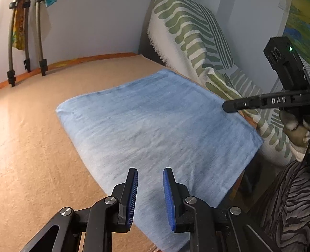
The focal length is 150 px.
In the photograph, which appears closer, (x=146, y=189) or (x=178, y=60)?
(x=146, y=189)

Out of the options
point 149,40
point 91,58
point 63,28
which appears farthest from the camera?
point 149,40

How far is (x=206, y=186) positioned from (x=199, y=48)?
0.484 meters

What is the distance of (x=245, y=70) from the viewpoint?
1036 mm

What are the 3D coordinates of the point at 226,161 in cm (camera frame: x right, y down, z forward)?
(10.1, 4.8, 18.4)

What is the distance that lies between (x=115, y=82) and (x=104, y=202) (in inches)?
13.06

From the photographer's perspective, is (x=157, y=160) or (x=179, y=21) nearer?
(x=157, y=160)

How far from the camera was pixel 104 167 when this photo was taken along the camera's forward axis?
0.527 ft

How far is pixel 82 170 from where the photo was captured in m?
0.163

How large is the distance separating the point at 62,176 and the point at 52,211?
49 millimetres

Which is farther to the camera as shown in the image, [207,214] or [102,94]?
[102,94]

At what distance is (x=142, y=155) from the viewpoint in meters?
0.177

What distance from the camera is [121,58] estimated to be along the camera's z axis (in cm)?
51.6

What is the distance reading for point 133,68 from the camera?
0.453 meters

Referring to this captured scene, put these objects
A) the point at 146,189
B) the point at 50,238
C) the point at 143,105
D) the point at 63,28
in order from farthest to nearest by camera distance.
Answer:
1. the point at 63,28
2. the point at 143,105
3. the point at 146,189
4. the point at 50,238

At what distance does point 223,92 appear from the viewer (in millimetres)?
470

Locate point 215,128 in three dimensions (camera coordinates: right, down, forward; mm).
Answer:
(101, 4, 229)

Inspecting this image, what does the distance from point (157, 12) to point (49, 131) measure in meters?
0.606

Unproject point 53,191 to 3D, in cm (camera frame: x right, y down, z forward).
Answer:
(-12.0, 7.6, 12.9)

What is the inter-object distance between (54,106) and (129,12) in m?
0.467

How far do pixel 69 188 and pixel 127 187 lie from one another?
105 millimetres

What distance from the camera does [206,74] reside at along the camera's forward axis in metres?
0.475

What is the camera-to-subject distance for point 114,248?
0.102m
